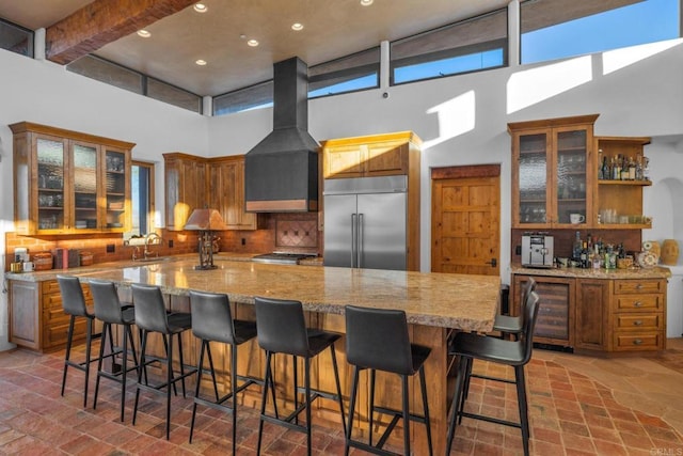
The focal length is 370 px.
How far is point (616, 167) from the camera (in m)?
4.184
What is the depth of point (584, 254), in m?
4.264
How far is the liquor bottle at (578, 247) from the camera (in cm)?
434.8
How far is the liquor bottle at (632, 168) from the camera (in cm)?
415.2
